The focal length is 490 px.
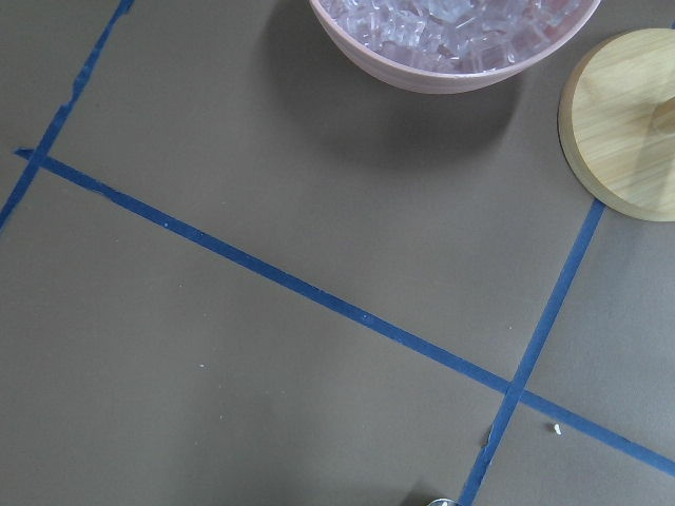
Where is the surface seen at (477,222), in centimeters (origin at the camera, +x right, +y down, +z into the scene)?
(10.5, -2.2, 36.8)

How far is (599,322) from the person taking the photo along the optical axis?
0.362 m

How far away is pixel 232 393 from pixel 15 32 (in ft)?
1.077

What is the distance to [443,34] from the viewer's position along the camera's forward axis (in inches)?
13.00

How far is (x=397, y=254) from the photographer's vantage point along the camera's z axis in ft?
1.200

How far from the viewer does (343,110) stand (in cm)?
37.6

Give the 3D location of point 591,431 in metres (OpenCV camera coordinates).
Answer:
(0.184, 0.131, 0.355)

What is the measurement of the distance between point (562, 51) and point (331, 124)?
0.627 feet

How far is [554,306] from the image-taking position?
0.363m

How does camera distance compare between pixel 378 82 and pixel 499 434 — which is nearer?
pixel 499 434

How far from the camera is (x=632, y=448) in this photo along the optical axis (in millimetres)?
353

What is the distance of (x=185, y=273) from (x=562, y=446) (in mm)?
304

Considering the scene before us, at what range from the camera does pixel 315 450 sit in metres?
0.352

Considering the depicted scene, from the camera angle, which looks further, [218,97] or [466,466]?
[218,97]

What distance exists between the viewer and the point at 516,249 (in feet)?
1.203

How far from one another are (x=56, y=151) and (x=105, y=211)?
2.41 inches

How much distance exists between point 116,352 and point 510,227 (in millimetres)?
307

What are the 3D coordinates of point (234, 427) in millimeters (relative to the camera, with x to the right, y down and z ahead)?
(-75, 128, 353)

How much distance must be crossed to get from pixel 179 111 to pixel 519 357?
31.6 centimetres

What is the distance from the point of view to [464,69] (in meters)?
0.328
